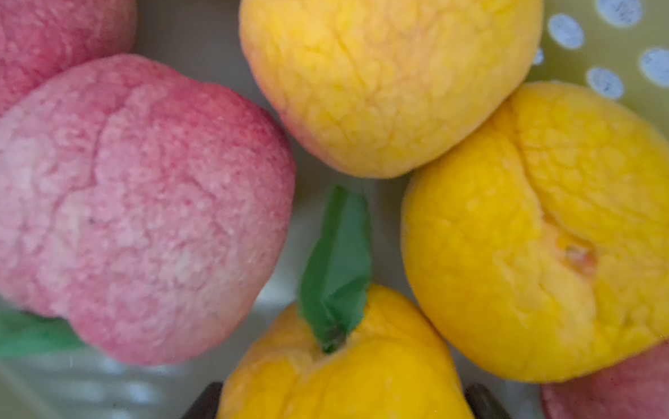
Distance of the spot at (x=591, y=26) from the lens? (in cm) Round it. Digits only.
7

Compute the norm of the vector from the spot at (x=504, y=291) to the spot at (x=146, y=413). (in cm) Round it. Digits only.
13

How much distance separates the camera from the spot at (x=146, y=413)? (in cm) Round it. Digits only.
14

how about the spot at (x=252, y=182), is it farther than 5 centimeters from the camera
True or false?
True

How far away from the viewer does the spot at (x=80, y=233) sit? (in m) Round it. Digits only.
0.07

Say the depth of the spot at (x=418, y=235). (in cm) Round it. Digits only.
9

